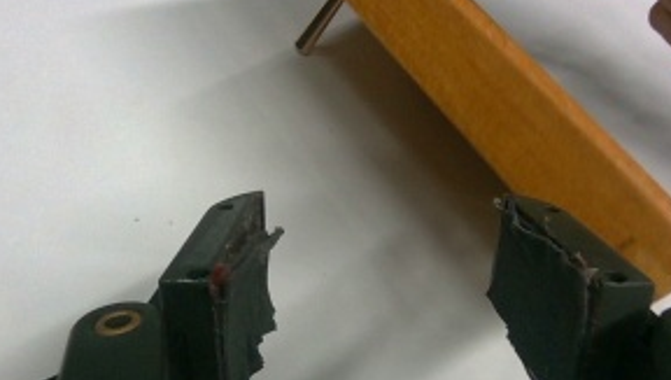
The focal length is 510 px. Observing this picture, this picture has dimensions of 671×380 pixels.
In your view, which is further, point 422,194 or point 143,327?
point 422,194

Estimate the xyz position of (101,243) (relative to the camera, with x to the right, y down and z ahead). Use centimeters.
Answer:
(-6.9, 1.6, 14.7)

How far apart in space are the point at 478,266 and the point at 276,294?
2.90 inches

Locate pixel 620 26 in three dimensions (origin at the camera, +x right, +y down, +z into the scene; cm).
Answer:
(18.0, -10.3, 32.2)

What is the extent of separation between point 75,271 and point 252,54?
115 millimetres

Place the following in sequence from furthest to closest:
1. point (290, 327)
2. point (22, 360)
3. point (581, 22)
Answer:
point (581, 22) → point (290, 327) → point (22, 360)

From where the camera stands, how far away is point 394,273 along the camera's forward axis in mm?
167

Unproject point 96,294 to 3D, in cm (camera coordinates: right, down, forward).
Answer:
(-6.6, 2.9, 13.7)

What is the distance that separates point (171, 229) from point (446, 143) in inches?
4.60

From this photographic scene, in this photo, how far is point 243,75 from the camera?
0.205 m

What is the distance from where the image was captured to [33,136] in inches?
6.42

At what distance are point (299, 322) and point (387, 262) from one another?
0.038 m

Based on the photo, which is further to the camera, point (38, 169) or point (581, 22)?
point (581, 22)

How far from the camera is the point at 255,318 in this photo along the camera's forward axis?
8.9 centimetres

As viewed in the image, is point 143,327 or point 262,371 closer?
point 143,327

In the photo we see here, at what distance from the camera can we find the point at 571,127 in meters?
0.104

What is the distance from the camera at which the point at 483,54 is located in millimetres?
137

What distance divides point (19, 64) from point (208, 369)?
0.158 metres

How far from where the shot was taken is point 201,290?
0.232 ft

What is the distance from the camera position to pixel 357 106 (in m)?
0.212

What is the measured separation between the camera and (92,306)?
13.5 centimetres

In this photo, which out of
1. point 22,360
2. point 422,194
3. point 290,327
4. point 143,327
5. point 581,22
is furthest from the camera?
point 581,22

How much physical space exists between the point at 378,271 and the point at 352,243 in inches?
0.51
